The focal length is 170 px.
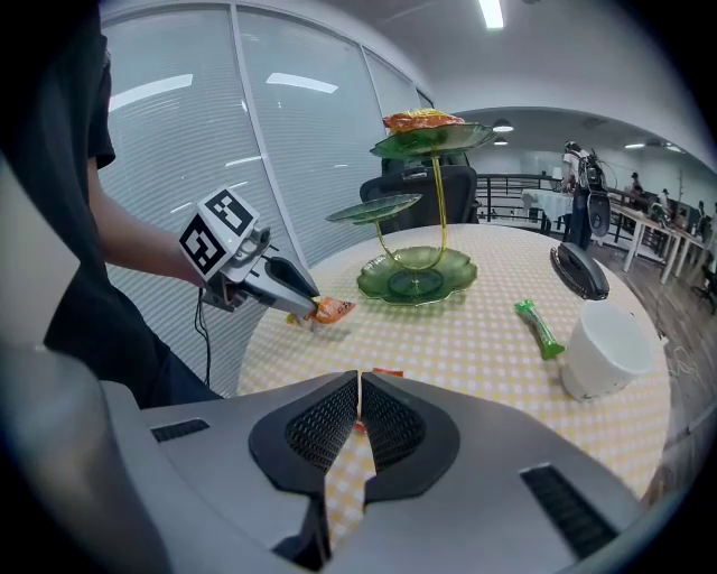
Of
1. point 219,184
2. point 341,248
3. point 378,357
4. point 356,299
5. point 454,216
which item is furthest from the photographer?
point 341,248

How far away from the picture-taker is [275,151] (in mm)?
605

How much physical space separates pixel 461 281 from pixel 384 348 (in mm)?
188

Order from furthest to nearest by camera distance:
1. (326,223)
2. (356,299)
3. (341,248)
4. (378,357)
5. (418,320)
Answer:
(341,248)
(326,223)
(356,299)
(418,320)
(378,357)

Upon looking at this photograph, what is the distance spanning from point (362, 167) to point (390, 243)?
0.754 meters

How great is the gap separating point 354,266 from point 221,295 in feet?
1.389

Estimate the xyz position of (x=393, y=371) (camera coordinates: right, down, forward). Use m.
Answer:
(0.044, 0.109, 0.204)

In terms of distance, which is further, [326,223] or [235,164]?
[326,223]

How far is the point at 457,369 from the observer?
0.621ft

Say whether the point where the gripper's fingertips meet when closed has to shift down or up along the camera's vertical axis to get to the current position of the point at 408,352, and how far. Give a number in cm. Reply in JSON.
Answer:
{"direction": "down", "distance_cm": 4.2}

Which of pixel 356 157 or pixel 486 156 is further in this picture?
pixel 486 156

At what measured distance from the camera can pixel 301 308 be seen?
0.726ft

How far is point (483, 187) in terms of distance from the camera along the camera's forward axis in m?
2.517

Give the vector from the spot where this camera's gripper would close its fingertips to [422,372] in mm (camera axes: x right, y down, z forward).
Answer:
(90, 59, 95)

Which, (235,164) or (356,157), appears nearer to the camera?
(235,164)

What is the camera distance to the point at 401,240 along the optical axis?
68.0 cm

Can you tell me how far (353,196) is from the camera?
1018mm

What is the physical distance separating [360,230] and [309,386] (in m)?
1.132

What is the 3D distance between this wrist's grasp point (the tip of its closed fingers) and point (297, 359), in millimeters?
209

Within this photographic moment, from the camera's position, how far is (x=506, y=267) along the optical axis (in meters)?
0.339

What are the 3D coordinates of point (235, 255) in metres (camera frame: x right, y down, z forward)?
(-0.142, -0.038, 0.166)

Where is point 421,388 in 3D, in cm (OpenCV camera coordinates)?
(3.2, 5.2, 7.7)

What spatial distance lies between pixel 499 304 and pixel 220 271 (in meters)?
0.422

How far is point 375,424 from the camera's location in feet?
0.266

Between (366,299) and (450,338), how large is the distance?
0.194m

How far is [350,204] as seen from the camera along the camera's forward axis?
101.3 cm

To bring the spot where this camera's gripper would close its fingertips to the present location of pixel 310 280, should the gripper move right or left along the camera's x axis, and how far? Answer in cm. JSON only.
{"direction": "left", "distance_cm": 6.9}
